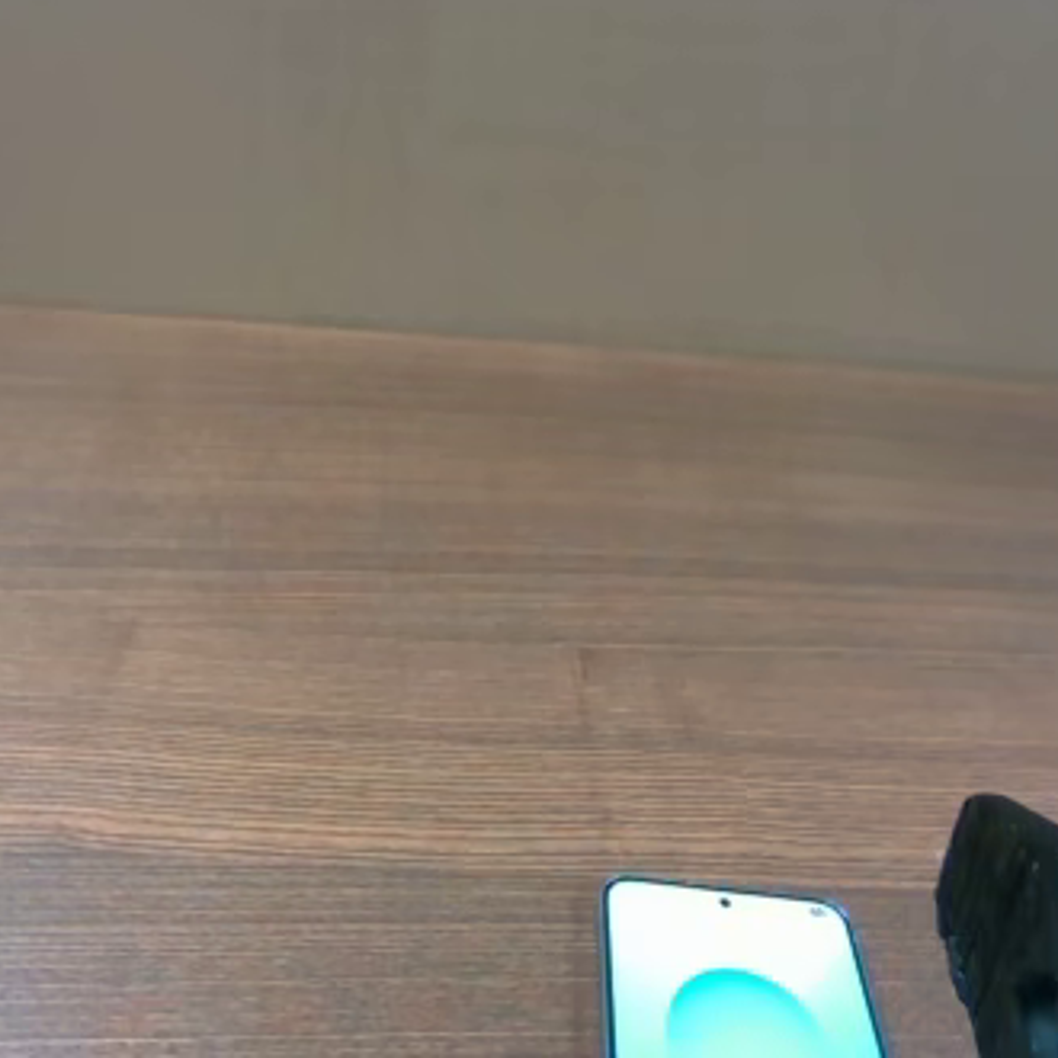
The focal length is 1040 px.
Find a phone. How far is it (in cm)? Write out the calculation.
Pixel: (735, 966)
Endpoints: (604, 968), (864, 968)
Span in pixels = 864 - 604 = 260 px
True span: about 7.0 cm
Depth = focal length * true span / span in pixels = 1040 * 7.0 / 260 = 28.0 cm
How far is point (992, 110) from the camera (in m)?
0.57
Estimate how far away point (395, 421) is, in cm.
52.8
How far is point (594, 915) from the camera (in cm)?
29.2
